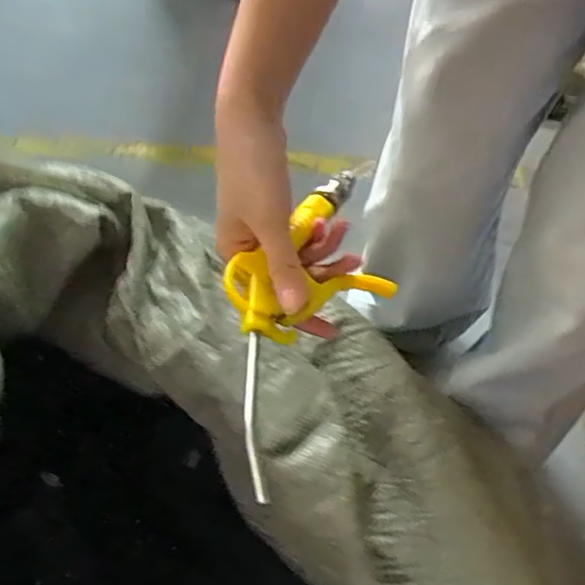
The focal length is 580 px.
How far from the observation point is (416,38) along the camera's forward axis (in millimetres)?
499

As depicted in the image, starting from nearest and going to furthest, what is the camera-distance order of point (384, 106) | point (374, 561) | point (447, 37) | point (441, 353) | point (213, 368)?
point (447, 37)
point (213, 368)
point (374, 561)
point (384, 106)
point (441, 353)

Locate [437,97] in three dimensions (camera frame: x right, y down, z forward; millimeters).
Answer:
(119, -160, 478)

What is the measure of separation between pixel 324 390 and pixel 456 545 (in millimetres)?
213

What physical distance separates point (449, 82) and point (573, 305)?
0.21 meters

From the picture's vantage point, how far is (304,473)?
19.73 inches

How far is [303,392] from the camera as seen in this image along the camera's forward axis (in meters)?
0.54

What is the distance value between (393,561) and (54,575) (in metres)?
0.32

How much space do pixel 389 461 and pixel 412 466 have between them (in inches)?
1.00

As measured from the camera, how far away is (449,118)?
1.583ft

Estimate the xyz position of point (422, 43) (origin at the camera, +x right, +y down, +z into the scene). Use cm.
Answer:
(10.7, -20.5, 48.2)

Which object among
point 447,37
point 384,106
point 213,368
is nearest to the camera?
point 447,37

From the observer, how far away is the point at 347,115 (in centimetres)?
76.3

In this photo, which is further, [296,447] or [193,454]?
[193,454]

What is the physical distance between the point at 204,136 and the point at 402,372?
3.192 feet

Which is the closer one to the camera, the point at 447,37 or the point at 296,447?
the point at 447,37

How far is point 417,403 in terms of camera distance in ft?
2.04

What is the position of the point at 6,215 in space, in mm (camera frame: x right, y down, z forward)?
(-242, -65, 488)

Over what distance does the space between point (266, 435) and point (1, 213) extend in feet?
0.97

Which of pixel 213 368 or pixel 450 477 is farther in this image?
pixel 450 477

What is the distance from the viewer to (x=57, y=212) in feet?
1.60

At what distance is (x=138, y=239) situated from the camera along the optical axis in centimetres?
52.1

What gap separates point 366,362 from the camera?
2.073ft
